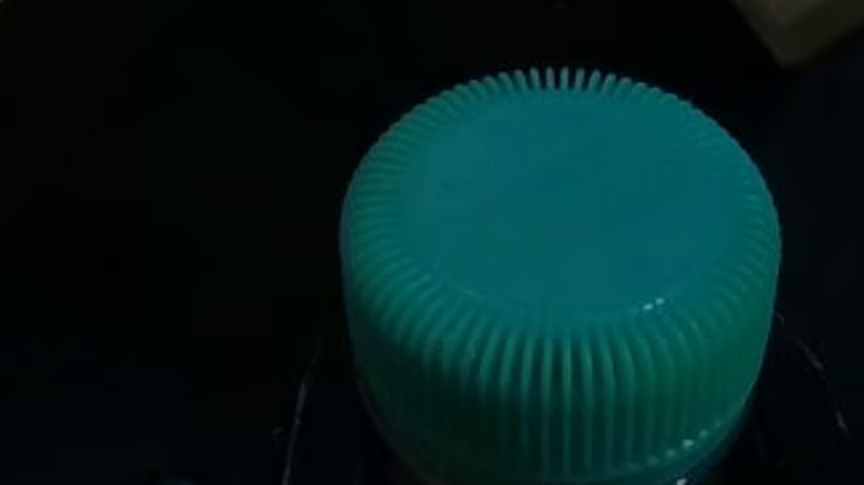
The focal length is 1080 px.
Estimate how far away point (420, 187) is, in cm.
7.4
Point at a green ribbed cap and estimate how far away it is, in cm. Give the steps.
Position in the image: (564, 238)
Edges: (348, 295), (772, 295)
Apparent span = 772 - 348 = 424 px
Physical span: about 2.7 cm
Distance from the camera = focal length * physical span / apparent span = 1080 * 2.7 / 424 = 6.9 cm
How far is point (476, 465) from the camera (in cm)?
6.9
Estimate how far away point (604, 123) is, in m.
0.078
